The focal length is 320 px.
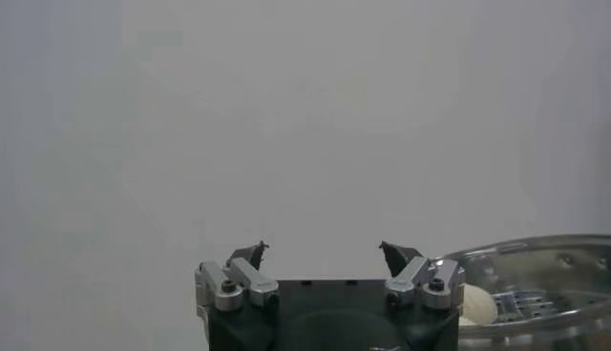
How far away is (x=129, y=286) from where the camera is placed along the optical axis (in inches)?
24.22

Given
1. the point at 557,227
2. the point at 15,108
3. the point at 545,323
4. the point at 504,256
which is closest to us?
the point at 545,323

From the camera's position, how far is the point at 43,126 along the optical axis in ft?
2.009

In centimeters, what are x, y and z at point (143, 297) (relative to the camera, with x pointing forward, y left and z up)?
(61.7, 32.4, -23.8)

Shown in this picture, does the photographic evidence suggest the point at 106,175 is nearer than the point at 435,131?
Yes

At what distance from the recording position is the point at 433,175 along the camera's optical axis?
694 millimetres

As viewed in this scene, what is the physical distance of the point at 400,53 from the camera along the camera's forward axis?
2.302ft

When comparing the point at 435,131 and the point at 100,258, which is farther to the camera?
the point at 435,131

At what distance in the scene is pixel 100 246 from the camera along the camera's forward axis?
24.19 inches

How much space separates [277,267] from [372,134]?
0.346 metres

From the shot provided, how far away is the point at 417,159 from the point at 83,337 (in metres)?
0.766

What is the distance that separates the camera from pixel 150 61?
63.9 centimetres

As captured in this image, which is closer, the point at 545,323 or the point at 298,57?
the point at 545,323

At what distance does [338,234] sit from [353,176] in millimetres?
126

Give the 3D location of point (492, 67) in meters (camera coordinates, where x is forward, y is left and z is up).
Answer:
(0.727, -0.432, 0.256)

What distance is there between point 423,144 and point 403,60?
194 mm

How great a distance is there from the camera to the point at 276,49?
670 mm

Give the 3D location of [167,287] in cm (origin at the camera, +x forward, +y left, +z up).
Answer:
(62.2, 27.8, -22.1)

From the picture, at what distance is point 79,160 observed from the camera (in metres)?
0.618

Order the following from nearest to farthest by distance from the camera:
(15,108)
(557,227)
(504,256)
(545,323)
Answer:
1. (545,323)
2. (504,256)
3. (15,108)
4. (557,227)

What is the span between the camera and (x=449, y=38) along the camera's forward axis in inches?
28.27

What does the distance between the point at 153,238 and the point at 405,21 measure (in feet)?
2.355

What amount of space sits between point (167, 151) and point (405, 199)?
510 mm
